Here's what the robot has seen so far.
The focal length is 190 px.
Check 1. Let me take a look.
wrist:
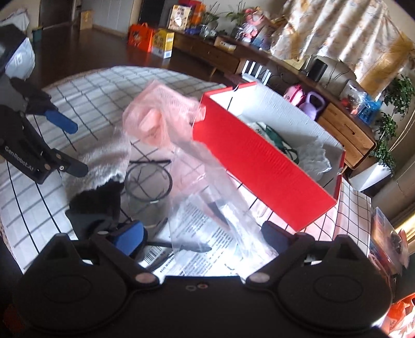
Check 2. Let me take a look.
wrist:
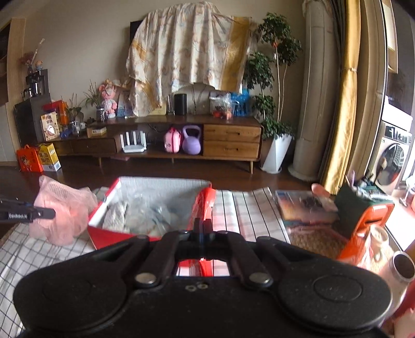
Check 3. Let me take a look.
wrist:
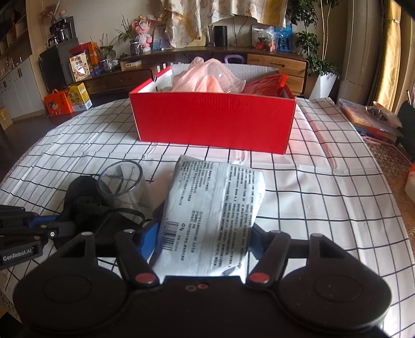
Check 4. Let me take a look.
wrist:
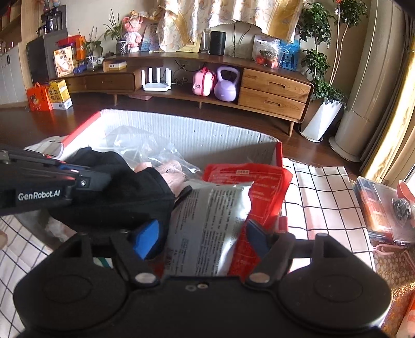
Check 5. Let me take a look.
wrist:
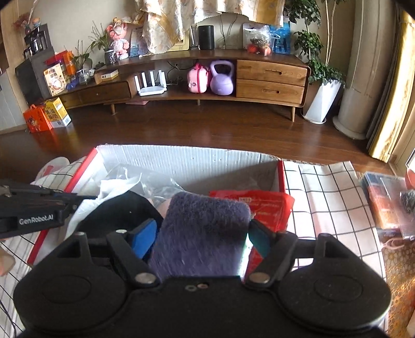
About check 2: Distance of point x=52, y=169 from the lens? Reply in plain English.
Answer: Roughly 1.746 m.
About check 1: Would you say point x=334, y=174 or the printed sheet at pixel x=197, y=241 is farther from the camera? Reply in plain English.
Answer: Point x=334, y=174 is more distant.
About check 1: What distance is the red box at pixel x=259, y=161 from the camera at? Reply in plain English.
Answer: The depth is 0.294 m.
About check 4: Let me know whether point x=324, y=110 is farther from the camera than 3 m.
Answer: No
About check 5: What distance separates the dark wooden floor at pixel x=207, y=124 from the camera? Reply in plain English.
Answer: It's 1.377 m away.
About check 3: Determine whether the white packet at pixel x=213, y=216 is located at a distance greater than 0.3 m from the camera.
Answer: No
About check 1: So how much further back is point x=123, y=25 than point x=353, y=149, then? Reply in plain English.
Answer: It's 0.903 m farther away.
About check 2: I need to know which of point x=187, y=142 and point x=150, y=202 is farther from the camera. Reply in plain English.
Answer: Point x=187, y=142, it's more distant.
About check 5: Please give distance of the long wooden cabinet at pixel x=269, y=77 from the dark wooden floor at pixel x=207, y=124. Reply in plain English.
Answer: The distance is about 0.568 m.
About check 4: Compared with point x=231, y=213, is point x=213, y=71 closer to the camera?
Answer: No
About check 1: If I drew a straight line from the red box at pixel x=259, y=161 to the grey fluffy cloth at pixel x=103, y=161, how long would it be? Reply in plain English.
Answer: Roughly 0.233 m in a straight line.
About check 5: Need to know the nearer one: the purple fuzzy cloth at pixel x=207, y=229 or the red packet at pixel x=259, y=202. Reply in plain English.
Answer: the purple fuzzy cloth
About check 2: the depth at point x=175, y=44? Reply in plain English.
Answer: It's roughly 1.419 m from the lens.
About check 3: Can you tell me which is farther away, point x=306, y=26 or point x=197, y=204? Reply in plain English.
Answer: The farther one is point x=306, y=26.
